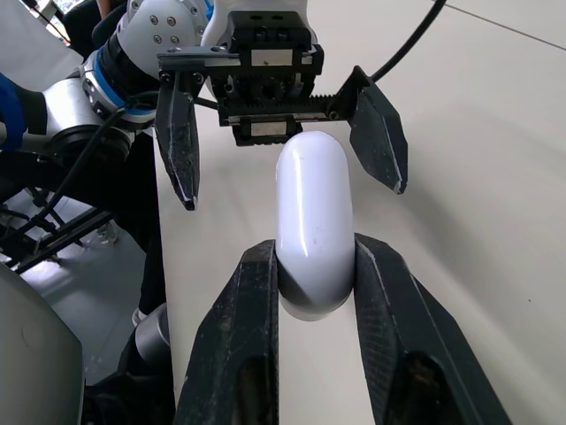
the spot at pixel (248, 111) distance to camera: 0.176 meters
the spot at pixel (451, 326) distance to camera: 0.063 meters
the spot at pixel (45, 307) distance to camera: 0.288 meters
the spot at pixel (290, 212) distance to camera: 0.088 meters
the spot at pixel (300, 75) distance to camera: 0.171 meters
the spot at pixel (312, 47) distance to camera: 0.166 meters
